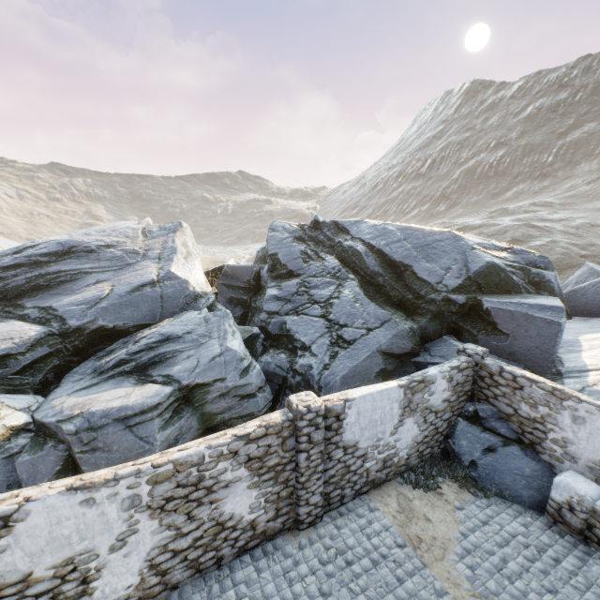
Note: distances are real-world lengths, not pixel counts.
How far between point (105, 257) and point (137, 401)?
34.6 feet

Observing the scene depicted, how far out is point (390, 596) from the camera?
5.86 m

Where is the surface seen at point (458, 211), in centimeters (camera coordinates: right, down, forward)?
(3403, -1897, 6425)

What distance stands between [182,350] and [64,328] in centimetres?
494

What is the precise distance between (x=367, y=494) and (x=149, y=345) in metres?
8.66

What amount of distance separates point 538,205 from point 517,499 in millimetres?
53036

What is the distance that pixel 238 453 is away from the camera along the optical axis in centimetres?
599

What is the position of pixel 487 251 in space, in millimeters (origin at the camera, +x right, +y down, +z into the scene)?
(8415, -2161, 13430)

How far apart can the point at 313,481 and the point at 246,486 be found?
1614mm

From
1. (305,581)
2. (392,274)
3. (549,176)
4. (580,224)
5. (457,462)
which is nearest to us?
(305,581)

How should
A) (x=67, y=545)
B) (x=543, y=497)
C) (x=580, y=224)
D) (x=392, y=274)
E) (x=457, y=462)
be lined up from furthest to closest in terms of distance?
(x=580, y=224) > (x=392, y=274) > (x=457, y=462) > (x=543, y=497) > (x=67, y=545)

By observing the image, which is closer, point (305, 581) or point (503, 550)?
point (305, 581)

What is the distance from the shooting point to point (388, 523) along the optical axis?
7281 mm

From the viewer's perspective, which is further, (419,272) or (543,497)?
(419,272)

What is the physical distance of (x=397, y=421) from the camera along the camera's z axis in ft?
26.4

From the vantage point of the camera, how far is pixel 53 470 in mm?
7941

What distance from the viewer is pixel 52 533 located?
474cm

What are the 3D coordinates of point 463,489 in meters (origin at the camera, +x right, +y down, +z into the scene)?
(4.46, 5.18, 8.19)

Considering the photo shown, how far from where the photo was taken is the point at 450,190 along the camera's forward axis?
229 ft

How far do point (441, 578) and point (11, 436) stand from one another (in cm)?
1171

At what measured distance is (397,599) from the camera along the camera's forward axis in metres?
5.81

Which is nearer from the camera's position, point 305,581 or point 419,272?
point 305,581

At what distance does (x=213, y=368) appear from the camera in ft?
31.8
